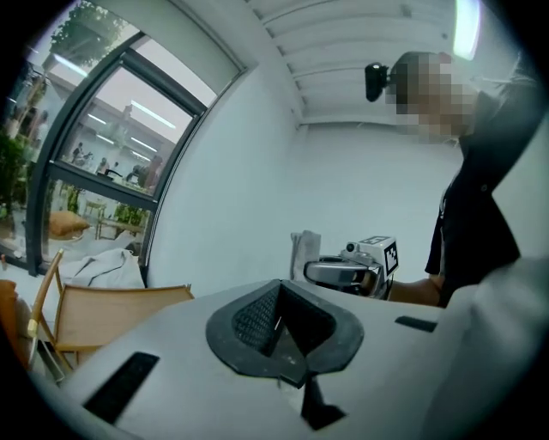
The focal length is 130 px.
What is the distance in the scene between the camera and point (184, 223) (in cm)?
71.0

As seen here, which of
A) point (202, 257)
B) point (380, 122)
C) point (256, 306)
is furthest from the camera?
point (380, 122)

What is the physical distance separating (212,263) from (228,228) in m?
0.315

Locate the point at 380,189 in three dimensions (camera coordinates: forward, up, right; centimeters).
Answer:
(108.4, 28.2, 103.7)

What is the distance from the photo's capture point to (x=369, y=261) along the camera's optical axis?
198 mm

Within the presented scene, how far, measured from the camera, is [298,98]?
133.6 cm

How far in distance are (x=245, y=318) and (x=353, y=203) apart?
1.380 metres

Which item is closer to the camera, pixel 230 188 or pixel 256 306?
pixel 256 306

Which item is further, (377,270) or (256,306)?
(377,270)

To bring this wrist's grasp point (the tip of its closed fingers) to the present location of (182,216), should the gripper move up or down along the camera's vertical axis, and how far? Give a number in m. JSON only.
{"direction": "up", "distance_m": 0.057}

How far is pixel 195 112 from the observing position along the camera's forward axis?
76.5cm

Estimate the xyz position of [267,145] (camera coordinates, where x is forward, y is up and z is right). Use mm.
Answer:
(1216, 731, -100)

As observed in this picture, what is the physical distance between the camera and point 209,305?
0.063m

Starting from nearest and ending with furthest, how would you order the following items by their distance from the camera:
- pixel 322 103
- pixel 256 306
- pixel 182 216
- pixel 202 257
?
pixel 256 306, pixel 182 216, pixel 202 257, pixel 322 103

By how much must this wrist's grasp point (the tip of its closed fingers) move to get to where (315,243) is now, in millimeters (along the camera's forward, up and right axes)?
(78, 14, 49)

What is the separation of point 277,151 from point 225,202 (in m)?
0.863

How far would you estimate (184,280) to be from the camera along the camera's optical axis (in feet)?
2.467

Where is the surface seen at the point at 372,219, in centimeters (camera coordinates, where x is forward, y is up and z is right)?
(106.7, -1.9, 90.7)

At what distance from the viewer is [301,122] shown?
1.607 meters

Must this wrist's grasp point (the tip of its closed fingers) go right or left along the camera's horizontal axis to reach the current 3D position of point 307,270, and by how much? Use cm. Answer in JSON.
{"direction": "right", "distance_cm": 3.6}

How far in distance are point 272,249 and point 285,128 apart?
1467mm

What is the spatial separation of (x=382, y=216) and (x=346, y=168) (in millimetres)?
628

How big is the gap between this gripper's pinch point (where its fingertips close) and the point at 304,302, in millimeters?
38

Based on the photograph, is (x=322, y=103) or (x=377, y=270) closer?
(x=377, y=270)

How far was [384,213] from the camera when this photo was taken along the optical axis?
102.6 cm

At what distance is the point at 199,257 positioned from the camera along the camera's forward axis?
0.838 meters

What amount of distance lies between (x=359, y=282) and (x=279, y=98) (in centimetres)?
179.2
